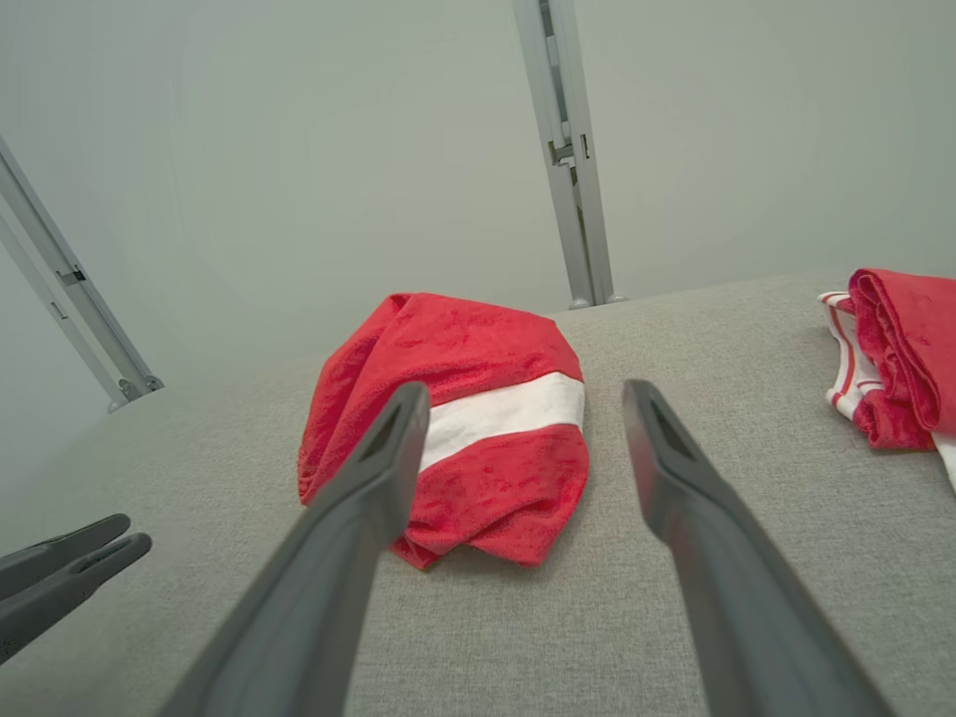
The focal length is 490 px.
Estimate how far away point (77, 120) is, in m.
0.84
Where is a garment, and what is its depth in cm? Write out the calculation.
Position in the image: (492, 359)
Endpoints: (422, 568), (475, 302)
Size in pixels = √((475 - 422)² + (568 - 302)²) = 271 px
Real size ≈ 15.7 cm
Distance from the camera = focal length × real size / size in pixels = 490 × 15.7 / 271 = 28.4 cm
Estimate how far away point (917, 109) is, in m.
0.63
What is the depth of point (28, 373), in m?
0.82
